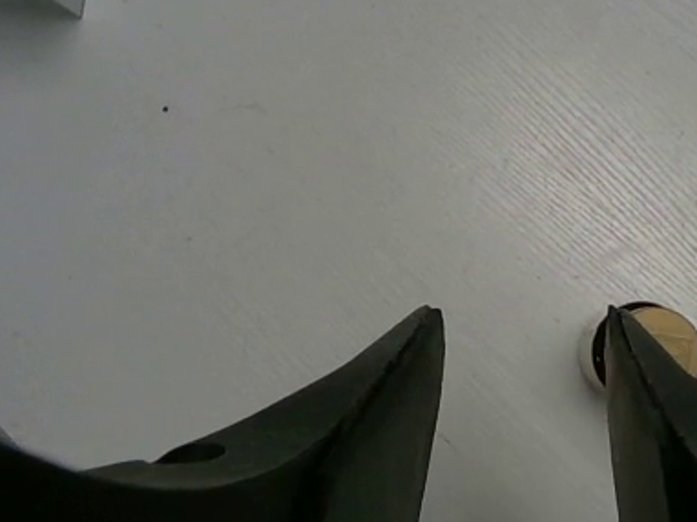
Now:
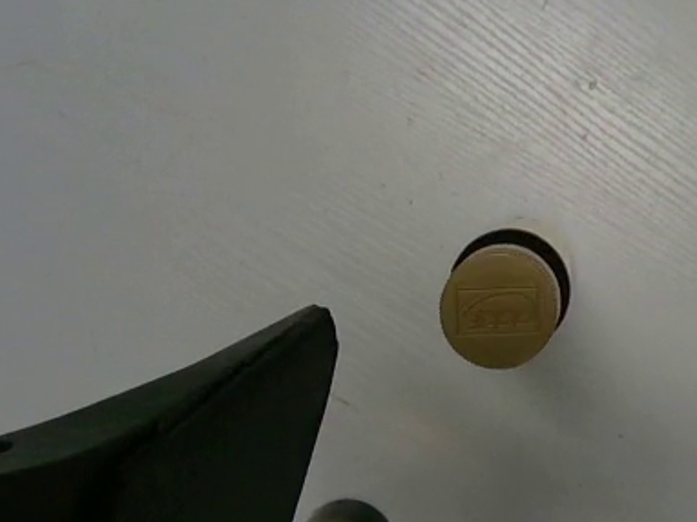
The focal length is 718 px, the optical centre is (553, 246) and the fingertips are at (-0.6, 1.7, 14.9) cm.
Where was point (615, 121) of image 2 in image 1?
out of view
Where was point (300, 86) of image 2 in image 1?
[467, 164]
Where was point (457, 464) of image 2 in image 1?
[532, 516]
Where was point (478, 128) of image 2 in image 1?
[608, 225]
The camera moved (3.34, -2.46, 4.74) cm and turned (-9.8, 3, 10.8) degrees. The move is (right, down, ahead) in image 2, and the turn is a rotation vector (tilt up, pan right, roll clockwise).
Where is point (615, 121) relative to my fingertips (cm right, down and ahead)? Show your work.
Match in image 1: out of view, so can't triangulate
Depth ≈ 31.4 cm
Right of the camera = (x − centre x) × depth / focal length = (615 − 553) × 31.4 / 718 = 2.7 cm
Down from the camera = (y − centre y) × depth / focal length = (121 − 246) × 31.4 / 718 = -5.5 cm
From the fingertips = (right, down, depth) − fingertips = (2.7, -5.5, 31.4) − (-0.6, 1.7, 14.9) = (3.3, -7.2, 16.5) cm
Is that point where the fingertips would close? no
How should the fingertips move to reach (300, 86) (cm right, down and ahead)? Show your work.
Match in image 1: (467, 164)
Lens distortion: small
Corrected for the turn = (467, 164) rotated by (9.8, -3, -10.8) degrees = (399, 58)
Shift in x = 399 − 300 = 99 px
Pixels from centre = 399 − 553 = -154 px
Depth = (focal length × move right − pixels from centre × move ahead) / shift = (718 × 3.34 − (-154) × 4.74) / 99 = (2398.12 − (-729.96)) / 99 = 3128.08 / 99 = 31.6 cm
Right of the camera = (x − centre x) × depth / focal length = (300 − 553) × 31.6 / 718 = -11.1 cm
Down from the camera = (y − centre y) × depth / focal length = (86 − 246) × 31.6 / 718 = -7.0 cm
From the fingertips = (right, down, depth) − fingertips = (-11.1, -7.0, 31.6) − (-0.6, 1.7, 14.9) = (-10.5, -8.7, 16.7) cm
Is that point where the fingertips would close? no
